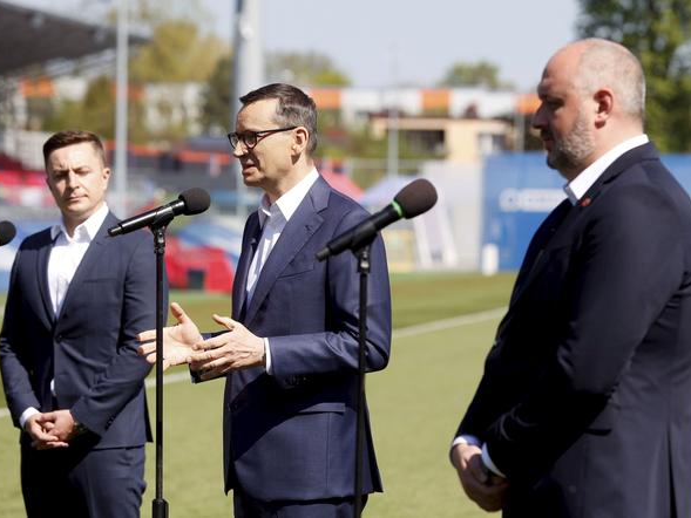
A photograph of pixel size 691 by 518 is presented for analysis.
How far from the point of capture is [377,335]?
4.55 m

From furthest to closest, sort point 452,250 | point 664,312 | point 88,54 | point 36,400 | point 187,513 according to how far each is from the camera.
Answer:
1. point 88,54
2. point 452,250
3. point 187,513
4. point 36,400
5. point 664,312

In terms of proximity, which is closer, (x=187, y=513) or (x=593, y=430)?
(x=593, y=430)

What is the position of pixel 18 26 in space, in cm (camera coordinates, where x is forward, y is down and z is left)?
(5102, -824, 1158)

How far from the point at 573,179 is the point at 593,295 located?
37 centimetres

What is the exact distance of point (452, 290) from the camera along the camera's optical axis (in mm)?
29420

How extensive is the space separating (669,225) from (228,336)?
4.88 ft

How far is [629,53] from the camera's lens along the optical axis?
12.0ft

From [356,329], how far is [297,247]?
0.34 m

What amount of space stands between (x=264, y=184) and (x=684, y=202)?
1.65 m

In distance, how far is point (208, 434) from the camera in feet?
38.0

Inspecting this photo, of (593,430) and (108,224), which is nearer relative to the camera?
(593,430)

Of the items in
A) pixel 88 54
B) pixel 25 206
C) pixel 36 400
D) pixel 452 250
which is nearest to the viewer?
pixel 36 400

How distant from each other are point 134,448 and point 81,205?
0.97 metres

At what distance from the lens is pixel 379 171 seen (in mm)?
65948

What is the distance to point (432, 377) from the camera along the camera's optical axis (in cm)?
1526

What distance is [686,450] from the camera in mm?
3665

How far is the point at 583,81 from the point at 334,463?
1633 mm

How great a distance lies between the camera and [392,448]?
1107cm

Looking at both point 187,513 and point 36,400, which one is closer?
point 36,400

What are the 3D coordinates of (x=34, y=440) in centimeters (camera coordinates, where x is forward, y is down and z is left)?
(545, 68, 117)

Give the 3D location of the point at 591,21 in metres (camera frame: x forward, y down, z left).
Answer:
(56.65, -9.31, -9.65)

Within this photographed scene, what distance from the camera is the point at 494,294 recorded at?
2814cm
